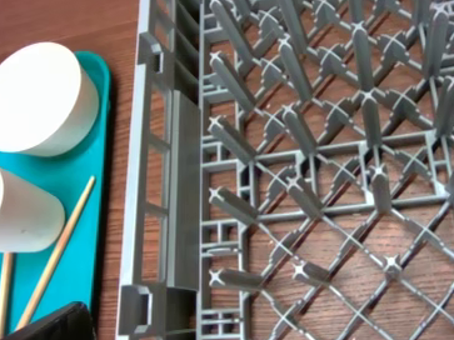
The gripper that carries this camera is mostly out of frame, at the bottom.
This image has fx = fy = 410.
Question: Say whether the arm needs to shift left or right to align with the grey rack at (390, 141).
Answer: Right!

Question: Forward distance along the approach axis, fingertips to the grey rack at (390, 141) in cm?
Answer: Approximately 23.8 cm.

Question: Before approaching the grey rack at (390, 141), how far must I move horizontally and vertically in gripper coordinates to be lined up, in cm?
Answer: 8.3 cm right, 3.9 cm down.

